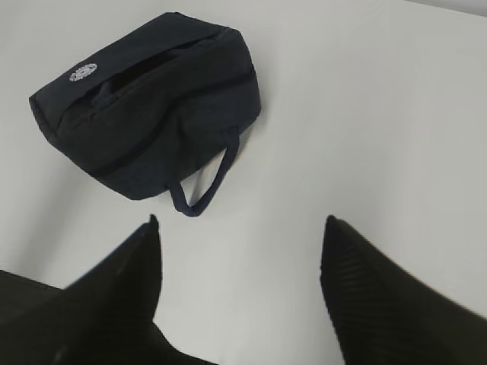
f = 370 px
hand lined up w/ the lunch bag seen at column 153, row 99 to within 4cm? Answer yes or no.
no
